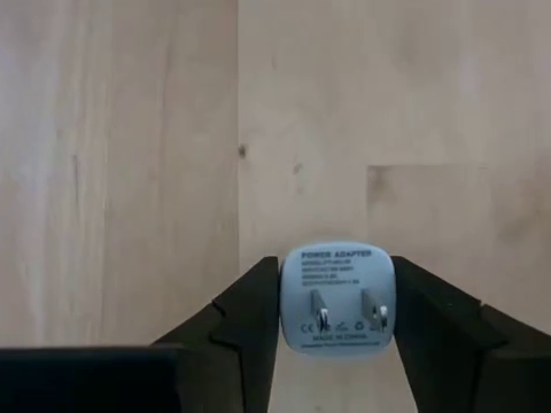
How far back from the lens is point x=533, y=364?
Approximately 4.6 centimetres.
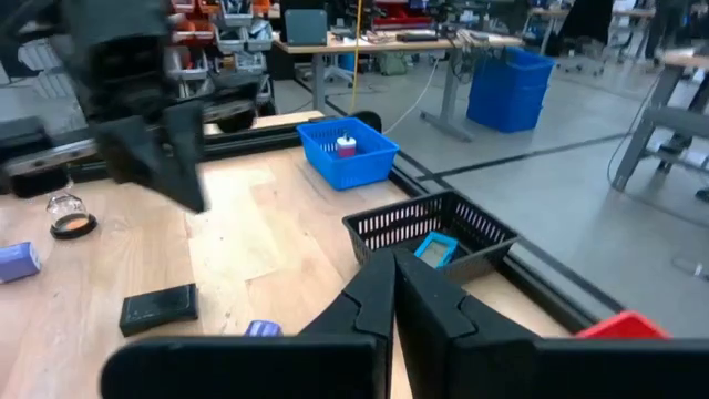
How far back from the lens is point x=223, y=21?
Approximately 196.6 centimetres.
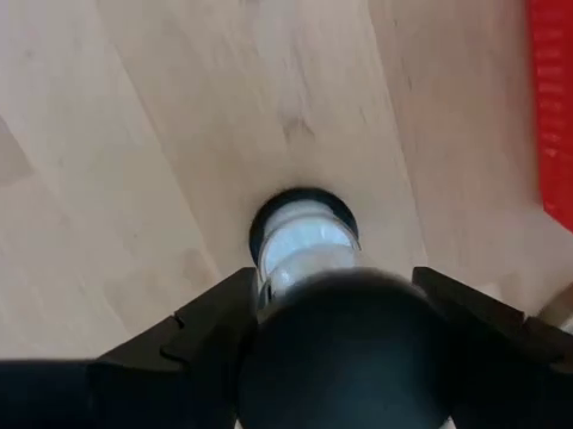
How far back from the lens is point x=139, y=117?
Approximately 14.9 centimetres.
